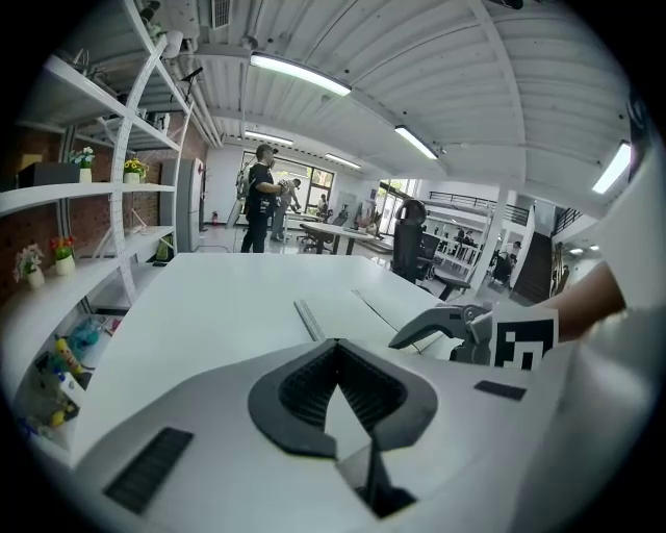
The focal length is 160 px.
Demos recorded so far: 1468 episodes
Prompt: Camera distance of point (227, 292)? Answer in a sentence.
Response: From where the picture was taken, point (227, 292) is about 1.0 ft away.

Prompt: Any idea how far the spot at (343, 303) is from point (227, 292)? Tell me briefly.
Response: Straight-line distance, the spot at (343, 303) to point (227, 292): 0.9 ft.

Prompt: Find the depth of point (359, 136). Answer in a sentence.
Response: The camera is separated from point (359, 136) by 9.9 ft.

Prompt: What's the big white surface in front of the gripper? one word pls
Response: Table

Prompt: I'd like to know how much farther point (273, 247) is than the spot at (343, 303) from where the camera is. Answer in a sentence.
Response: Relative to the camera, point (273, 247) is deeper than the spot at (343, 303) by 9.9 ft.

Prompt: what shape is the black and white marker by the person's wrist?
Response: Roughly square

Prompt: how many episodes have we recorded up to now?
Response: 1468 episodes

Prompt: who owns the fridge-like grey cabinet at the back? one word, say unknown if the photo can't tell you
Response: Unknown

